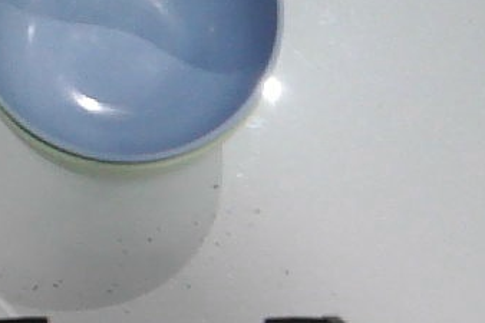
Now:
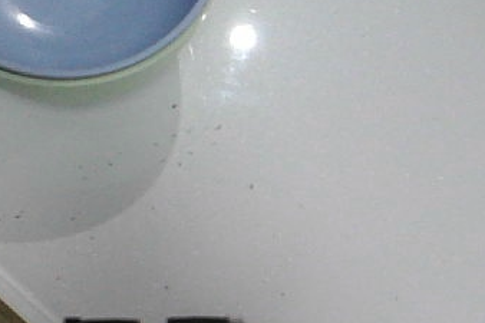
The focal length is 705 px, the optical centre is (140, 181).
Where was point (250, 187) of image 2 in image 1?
[284, 274]
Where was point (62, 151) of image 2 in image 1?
[104, 223]
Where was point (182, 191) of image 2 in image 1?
[218, 273]
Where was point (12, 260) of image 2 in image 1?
out of view
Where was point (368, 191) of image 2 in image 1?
[400, 287]
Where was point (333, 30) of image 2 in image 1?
[374, 125]
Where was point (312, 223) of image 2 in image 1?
[343, 315]
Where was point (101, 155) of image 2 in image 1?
[141, 231]
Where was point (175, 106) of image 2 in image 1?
[216, 188]
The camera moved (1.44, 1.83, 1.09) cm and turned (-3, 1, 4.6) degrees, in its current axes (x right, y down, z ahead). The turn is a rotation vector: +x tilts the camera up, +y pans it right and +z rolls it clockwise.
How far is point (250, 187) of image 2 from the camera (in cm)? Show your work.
Same point in image 1: (284, 274)
Lens distortion: small
Without the rotation = (284, 274) rotated by (3, -1, -4.6) degrees = (276, 225)
Shift in y = 225 - 187 = 38 px
Pixels from centre = 225 - 181 = 44 px
Depth = (focal length * move down - pixels from centre * move ahead) / shift = (705 * 1.83 - 44 * 1.09) / 38 = (1290.15 - 47.96) / 38 = 1242.19 / 38 = 32.7 cm
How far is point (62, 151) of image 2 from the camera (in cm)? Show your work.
Same point in image 1: (104, 223)
Lens distortion: small
Without the rotation = (104, 223) rotated by (3, -1, -4.6) degrees = (94, 189)
Shift in y = 189 - 151 = 38 px
Pixels from centre = 189 - 181 = 8 px
Depth = (focal length * move down - pixels from centre * move ahead) / shift = (705 * 1.83 - 8 * 1.09) / 38 = (1290.15 - 8.72) / 38 = 1281.43 / 38 = 33.7 cm
